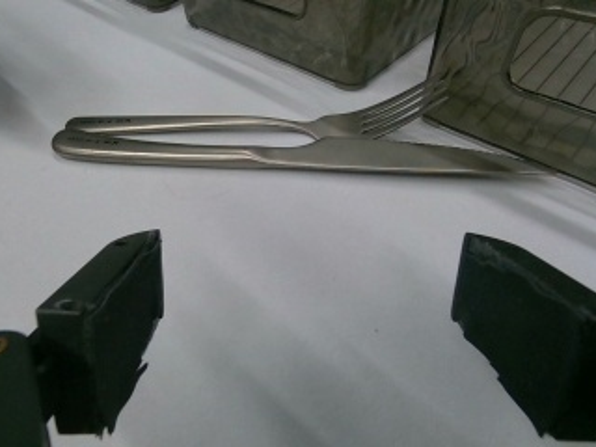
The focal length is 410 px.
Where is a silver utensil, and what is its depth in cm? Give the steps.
Position in the image: (330, 153)
Edge pixels: (52, 145), (520, 160)
Span in pixels = sqrt((520 - 52)**2 + (160 - 145)**2) = 468 px
True span ~ 21.8 cm
Depth = focal length * true span / span in pixels = 410 * 21.8 / 468 = 19.1 cm
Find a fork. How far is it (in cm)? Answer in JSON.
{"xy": [367, 123], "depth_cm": 19.5}
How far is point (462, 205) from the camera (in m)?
0.161
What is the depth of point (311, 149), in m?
0.186
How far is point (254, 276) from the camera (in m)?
0.149
